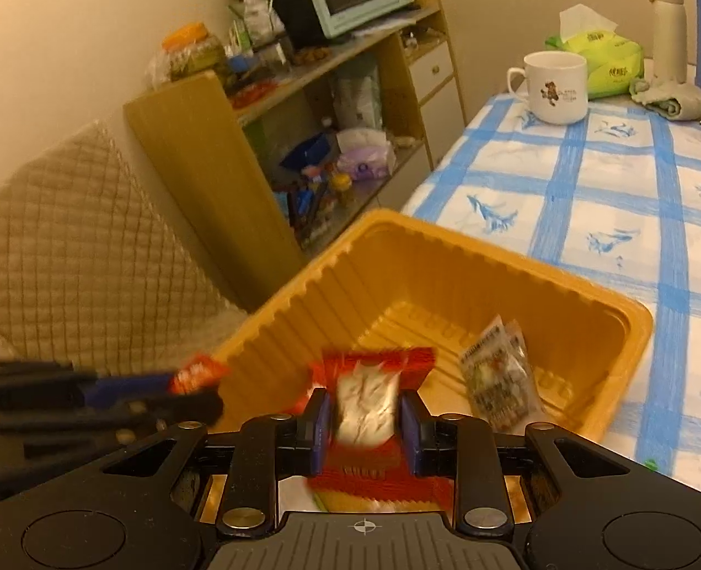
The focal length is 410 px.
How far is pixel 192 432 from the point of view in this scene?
0.278 ft

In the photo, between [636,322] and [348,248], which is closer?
[636,322]

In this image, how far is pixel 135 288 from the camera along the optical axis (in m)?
0.77

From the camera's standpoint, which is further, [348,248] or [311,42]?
[311,42]

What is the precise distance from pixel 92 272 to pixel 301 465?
778mm

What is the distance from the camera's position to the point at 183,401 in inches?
6.54

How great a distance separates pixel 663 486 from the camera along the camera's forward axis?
0.05 metres

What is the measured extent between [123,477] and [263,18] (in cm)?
110.4

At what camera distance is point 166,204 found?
0.99 metres

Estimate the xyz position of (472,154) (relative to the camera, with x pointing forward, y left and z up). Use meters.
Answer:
(0.455, -0.142, 0.155)

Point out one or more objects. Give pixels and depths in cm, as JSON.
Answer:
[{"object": "red-and-white snack packet", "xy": [368, 407], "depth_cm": 13.0}]

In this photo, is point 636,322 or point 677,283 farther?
point 677,283

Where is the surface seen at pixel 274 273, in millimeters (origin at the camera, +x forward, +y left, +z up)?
(979, 181, 27)

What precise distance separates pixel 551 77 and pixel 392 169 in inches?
27.20

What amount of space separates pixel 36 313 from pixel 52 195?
0.719ft

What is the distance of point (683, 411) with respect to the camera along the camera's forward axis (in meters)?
0.19

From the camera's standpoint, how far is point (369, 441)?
12.3 centimetres

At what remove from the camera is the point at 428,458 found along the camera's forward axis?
0.09 meters
